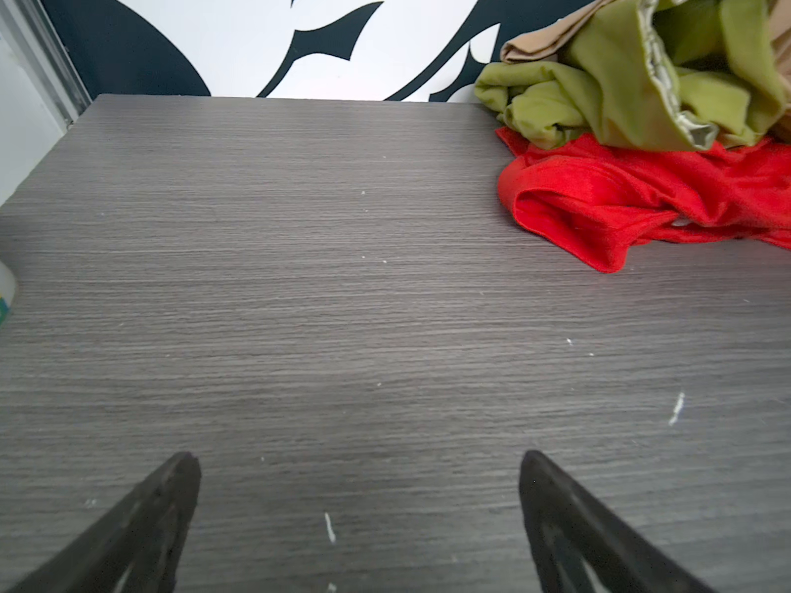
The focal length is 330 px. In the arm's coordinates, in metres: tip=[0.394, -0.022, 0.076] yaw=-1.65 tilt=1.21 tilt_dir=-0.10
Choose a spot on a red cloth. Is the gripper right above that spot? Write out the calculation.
Red cloth: pixel (600, 198)
Where the gripper would land: (345, 519)
Offset right in the picture ≈ 0.177 m
Offset up in the picture ≈ 0.169 m
Picture right, in the arm's axes = (cos(yaw), sin(yaw)) = (cos(-1.65), sin(-1.65)) = (-0.079, -0.997)
Picture up, in the arm's axes = (-sin(yaw), cos(yaw)) = (0.997, -0.079)
Move = offset right × picture right + offset up × picture up = 0.177 × (-0.079, -0.997) + 0.169 × (0.997, -0.079) = (0.155, -0.190) m
Goal = tip + move = (0.394, -0.022) + (0.155, -0.190) = (0.549, -0.212) m
Distance to move = √(0.155² + (-0.190)²) = 0.245 m
Lined up (within 0.02 m)? 0.245 ≥ 0.02, so no
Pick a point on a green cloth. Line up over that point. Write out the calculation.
Green cloth: pixel (673, 83)
Where the gripper would land: (345, 519)
Offset right in the picture ≈ 0.194 m
Offset up in the picture ≈ 0.187 m
Picture right, in the arm's axes = (cos(yaw), sin(yaw)) = (cos(-1.65), sin(-1.65)) = (-0.079, -0.997)
Picture up, in the arm's axes = (-sin(yaw), cos(yaw)) = (0.997, -0.079)
Move = offset right × picture right + offset up × picture up = 0.194 × (-0.079, -0.997) + 0.187 × (0.997, -0.079) = (0.171, -0.208) m
Goal = tip + move = (0.394, -0.022) + (0.171, -0.208) = (0.565, -0.230) m
Distance to move = √(0.171² + (-0.208)²) = 0.269 m
Lined up before moving (within 0.02 m)? 0.269 ≥ 0.02, so no
